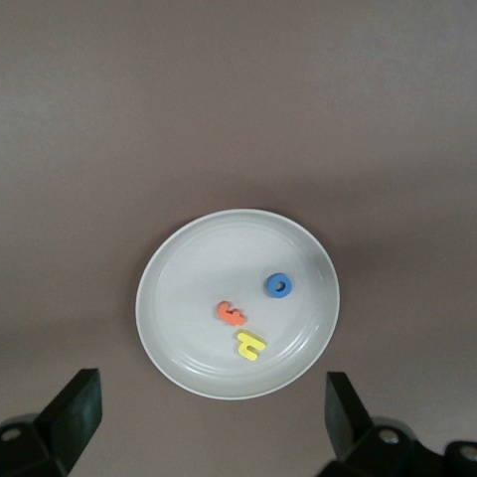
Ignoring left-right and up-down, how far ahead of the fingers along the gripper's axis is the plate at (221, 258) in inches? No need to be exact. -> ~9 inches
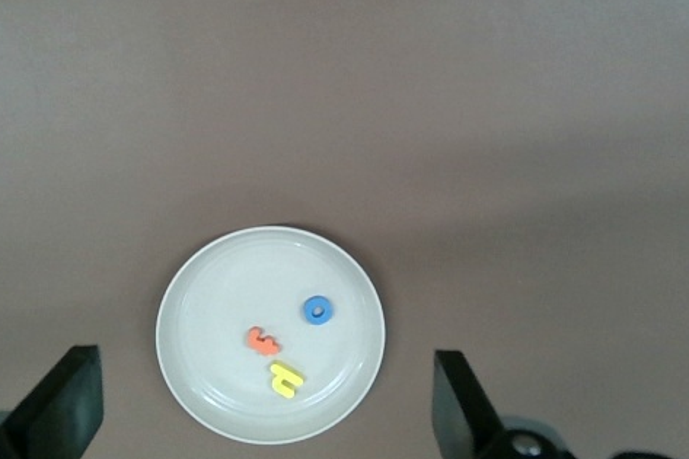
Ignoring left-right and up-down, how far ahead of the fingers along the gripper's axis is the plate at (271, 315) in inches? No need to be exact. -> ~13 inches
